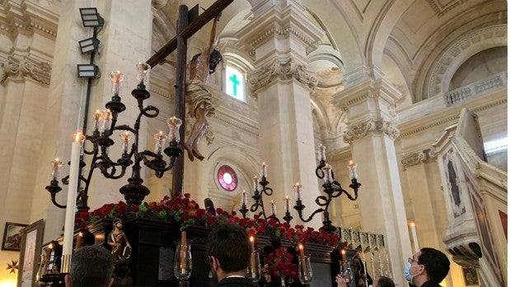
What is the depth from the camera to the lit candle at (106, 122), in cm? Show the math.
Edges: (106, 109), (104, 131)
Actual size parallel to the image plane ~ 19.6 cm
Size in pixels = sqrt((106 - 104)**2 + (131 - 109)**2) = 22 px
Focal length ~ 440 px
Distance = focal length * actual size / size in pixels = 440 * 19.6 / 22 = 392.0 cm
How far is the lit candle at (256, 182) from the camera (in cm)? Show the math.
Edges: (256, 175), (256, 192)
Actual size parallel to the image plane ~ 26.2 cm
Size in pixels = 192 - 175 = 17 px
Distance = focal length * actual size / size in pixels = 440 * 26.2 / 17 = 678.1 cm
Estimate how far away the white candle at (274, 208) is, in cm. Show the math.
Edges: (273, 200), (274, 216)
Actual size parallel to the image plane ~ 24.5 cm
Size in pixels = sqrt((274 - 273)**2 + (216 - 200)**2) = 16 px
Distance = focal length * actual size / size in pixels = 440 * 24.5 / 16 = 673.8 cm
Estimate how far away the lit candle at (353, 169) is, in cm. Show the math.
Edges: (351, 160), (353, 179)
Actual size parallel to the image plane ~ 26.6 cm
Size in pixels = sqrt((353 - 351)**2 + (179 - 160)**2) = 19 px
Distance = focal length * actual size / size in pixels = 440 * 26.6 / 19 = 616.0 cm
